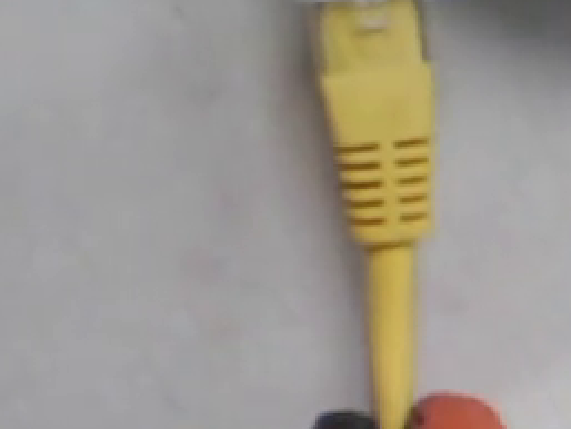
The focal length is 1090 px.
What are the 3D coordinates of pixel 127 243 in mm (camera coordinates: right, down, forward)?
(-18, 3, 129)

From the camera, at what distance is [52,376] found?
130mm

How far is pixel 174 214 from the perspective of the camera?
130 millimetres

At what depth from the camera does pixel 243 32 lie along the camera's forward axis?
0.127 meters

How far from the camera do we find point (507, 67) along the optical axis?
0.442 feet

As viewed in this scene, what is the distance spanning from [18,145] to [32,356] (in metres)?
0.024

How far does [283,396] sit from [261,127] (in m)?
0.034

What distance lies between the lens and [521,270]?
141mm

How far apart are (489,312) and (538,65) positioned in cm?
3.2

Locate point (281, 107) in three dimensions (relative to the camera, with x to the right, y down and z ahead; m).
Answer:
(0.000, -0.013, 0.130)

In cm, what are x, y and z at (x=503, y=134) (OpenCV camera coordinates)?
(2.8, -1.0, 13.6)

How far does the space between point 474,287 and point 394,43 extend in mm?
41

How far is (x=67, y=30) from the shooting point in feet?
0.404

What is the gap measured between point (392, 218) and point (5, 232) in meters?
0.044

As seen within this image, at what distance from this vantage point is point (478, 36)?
133 mm

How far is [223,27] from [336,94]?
0.021 meters

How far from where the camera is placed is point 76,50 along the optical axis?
124mm

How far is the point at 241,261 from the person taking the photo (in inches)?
5.22
